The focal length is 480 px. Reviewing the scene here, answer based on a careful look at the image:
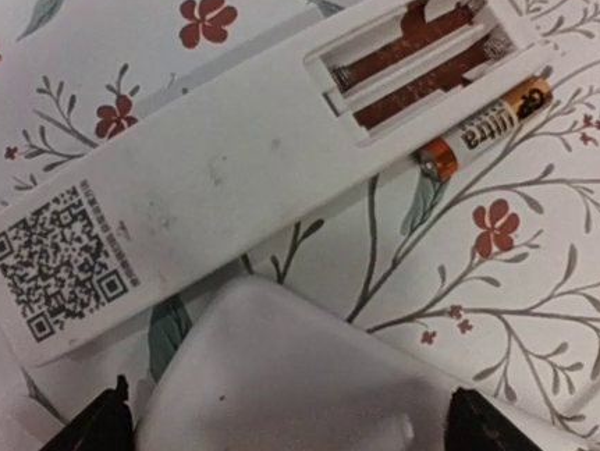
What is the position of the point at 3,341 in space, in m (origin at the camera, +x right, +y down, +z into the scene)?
(-0.080, 0.033, 0.109)

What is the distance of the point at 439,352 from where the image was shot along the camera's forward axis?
0.118m

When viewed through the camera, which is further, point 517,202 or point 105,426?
point 517,202

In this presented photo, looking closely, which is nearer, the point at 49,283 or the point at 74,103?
the point at 49,283

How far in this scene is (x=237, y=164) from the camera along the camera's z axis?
0.095 m

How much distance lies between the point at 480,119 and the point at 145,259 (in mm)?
86

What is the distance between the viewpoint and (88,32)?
0.114 m

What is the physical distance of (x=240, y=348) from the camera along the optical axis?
9.6cm

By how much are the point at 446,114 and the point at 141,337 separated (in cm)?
9.0

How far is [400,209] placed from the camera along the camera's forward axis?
0.119m

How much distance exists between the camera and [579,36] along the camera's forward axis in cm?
12.5

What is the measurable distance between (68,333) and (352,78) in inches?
3.39

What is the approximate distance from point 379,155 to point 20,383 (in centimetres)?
11.0

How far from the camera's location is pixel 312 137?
0.316 ft

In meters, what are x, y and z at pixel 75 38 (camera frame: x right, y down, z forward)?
(-0.062, -0.051, 0.114)

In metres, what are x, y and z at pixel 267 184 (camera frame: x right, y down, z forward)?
(-0.006, -0.008, 0.095)

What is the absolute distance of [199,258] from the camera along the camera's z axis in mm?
94

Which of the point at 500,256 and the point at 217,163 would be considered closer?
the point at 217,163

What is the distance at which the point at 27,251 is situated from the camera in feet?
0.297

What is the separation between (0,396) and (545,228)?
158 mm

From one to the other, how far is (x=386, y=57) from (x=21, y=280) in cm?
9.9
